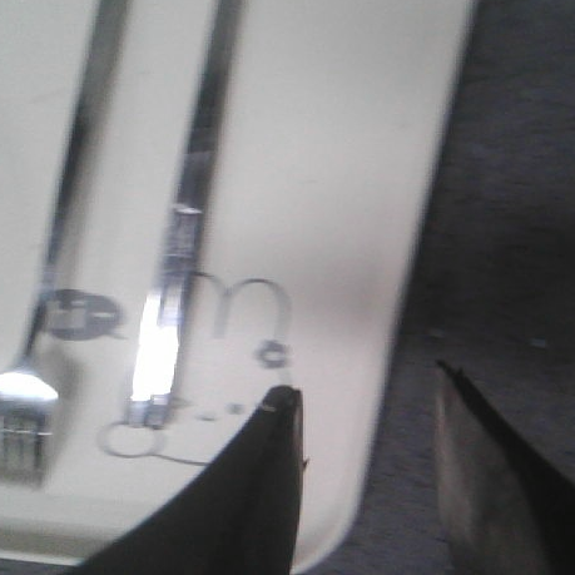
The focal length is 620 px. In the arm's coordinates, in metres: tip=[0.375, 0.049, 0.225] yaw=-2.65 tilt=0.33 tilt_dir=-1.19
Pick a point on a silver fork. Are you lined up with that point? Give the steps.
Silver fork: at (18, 402)
Going straight down, the gripper lands at: (361, 338)
Error right in the image ≈ -0.117 m
Error up in the image ≈ -0.017 m
Image right, in the arm's axes = (cos(yaw), sin(yaw)) = (cos(-2.65), sin(-2.65)) = (-0.882, -0.472)
Image up, in the arm's axes = (-sin(yaw), cos(yaw)) = (0.472, -0.882)
Move = error right * image right + error up * image up = -0.117 * (-0.882, -0.472) + (-0.017) * (0.472, -0.882) = (0.095, 0.070) m
Goal = tip + move = (0.375, 0.049) + (0.095, 0.070) = (0.470, 0.119) m
Length of the move = sqrt(0.095^2 + 0.070^2) = 0.118 m
Lined up (within 0.02 m)? 0.118 >= 0.02, so no
